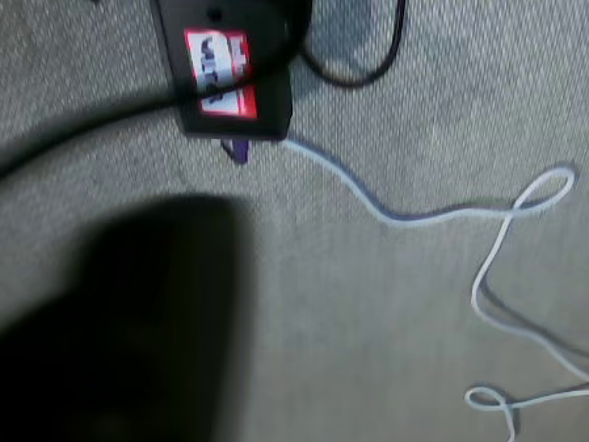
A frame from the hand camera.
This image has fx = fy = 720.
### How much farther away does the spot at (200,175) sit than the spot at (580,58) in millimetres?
~163 mm

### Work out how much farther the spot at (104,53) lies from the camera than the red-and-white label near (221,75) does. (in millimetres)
~118 mm

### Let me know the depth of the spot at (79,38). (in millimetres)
~713 mm

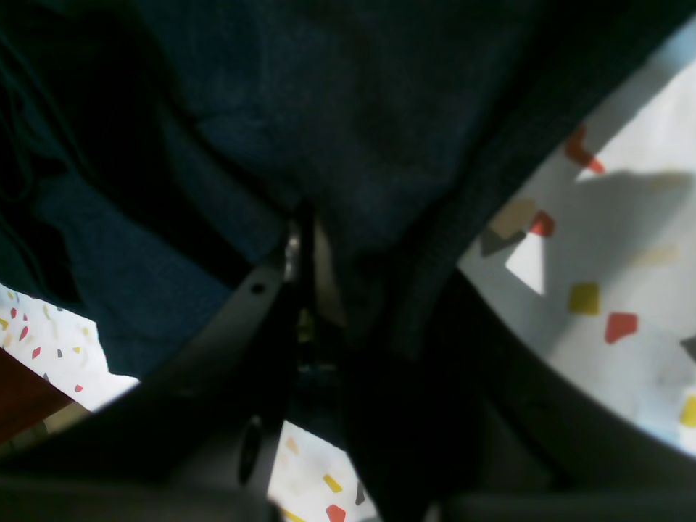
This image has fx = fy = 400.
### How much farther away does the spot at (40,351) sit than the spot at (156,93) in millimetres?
~159 mm

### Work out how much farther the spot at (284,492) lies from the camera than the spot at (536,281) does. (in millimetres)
~89 mm

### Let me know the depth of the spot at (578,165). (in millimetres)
~85 mm

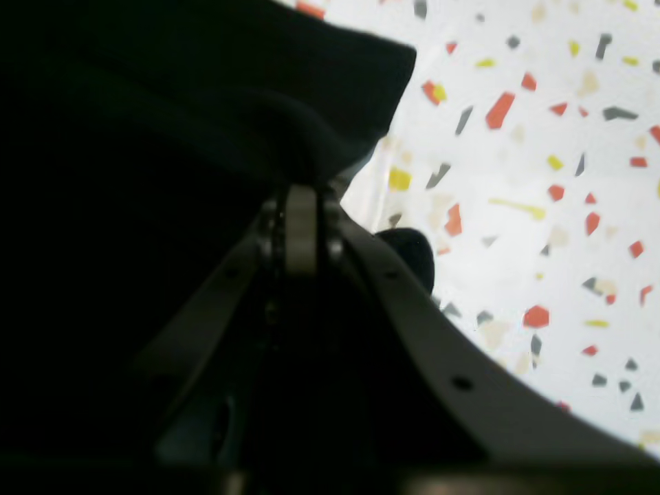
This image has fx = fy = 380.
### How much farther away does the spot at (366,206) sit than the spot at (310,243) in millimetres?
~80 mm

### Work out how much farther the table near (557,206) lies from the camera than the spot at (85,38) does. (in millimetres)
~54 mm

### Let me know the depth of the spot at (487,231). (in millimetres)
~186 mm

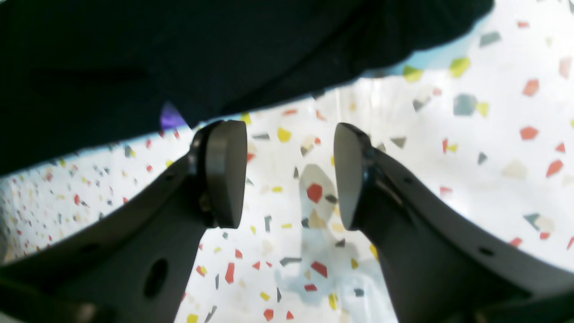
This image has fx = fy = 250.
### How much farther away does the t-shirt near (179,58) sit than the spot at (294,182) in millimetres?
~34 mm

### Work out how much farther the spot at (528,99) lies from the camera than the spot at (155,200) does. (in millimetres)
~67 mm

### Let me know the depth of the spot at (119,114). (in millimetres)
~263 mm

